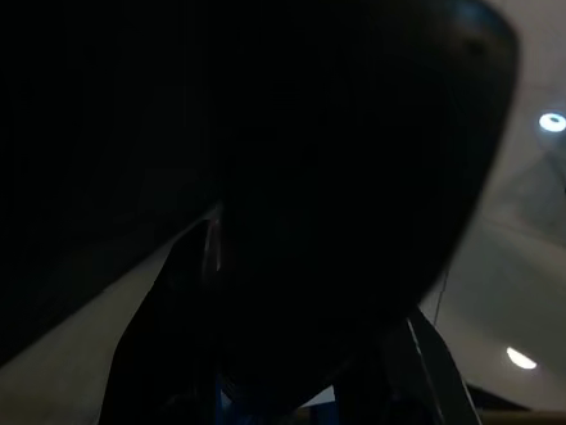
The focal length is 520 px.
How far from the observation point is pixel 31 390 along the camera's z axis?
34.33 inches

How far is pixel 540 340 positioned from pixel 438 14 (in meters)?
1.008

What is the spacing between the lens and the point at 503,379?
2.991ft

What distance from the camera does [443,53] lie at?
0.073 m

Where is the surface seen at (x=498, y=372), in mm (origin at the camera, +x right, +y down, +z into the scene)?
(366, 274, 919)

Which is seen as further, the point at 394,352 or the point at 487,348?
the point at 487,348

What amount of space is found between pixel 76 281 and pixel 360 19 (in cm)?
83.3

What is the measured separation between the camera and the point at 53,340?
0.922 meters

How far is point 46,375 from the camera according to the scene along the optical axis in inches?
34.98

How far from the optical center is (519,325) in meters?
0.964

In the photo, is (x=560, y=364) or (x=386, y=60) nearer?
(x=386, y=60)

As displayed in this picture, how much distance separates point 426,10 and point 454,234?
3.4cm

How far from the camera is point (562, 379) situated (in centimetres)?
91.1

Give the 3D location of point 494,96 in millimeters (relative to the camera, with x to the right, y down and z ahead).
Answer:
(30, -16, 74)

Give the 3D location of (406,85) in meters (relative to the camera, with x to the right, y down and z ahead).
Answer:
(0.017, -0.018, 0.074)

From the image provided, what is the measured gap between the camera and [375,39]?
0.075m

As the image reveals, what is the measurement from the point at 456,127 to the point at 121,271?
2.896 feet

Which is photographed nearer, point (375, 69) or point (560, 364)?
point (375, 69)

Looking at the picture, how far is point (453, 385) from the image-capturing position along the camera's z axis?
8.7 centimetres
